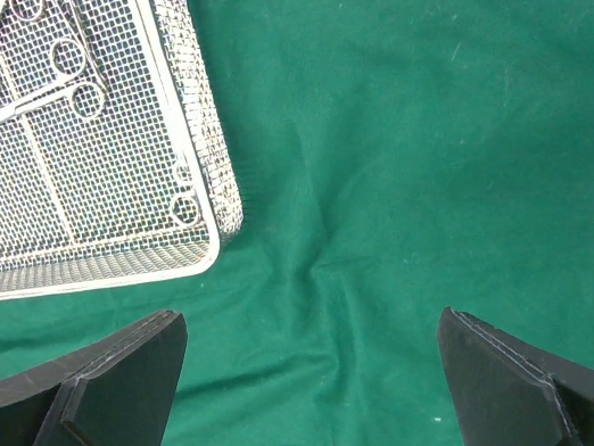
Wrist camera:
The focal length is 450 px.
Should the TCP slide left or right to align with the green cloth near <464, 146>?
Right.
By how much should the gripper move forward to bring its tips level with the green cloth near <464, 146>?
15.8 cm.
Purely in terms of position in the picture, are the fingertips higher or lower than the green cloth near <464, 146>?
Lower.
